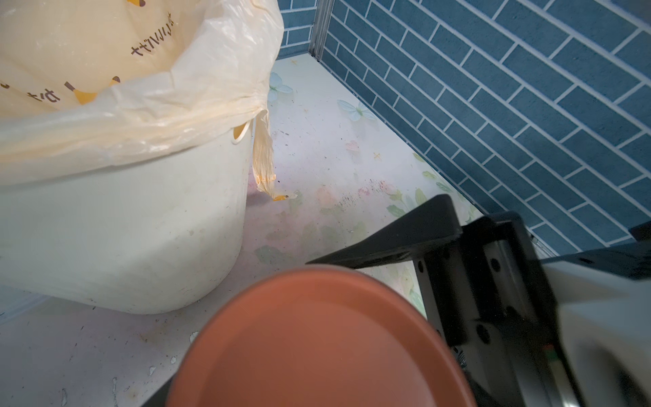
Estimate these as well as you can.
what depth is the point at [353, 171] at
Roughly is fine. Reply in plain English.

I'd estimate 523 mm.

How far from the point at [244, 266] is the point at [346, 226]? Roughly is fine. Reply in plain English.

Roughly 200 mm in a straight line.

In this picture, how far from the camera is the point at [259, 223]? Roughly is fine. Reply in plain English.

About 402 mm from the camera.

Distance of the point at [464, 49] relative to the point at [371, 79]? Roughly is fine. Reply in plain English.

Estimated: 248 mm.

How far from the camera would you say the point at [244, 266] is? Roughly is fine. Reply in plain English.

The point at [244, 266] sits about 361 mm away.

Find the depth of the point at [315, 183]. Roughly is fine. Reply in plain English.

Roughly 475 mm from the viewpoint.

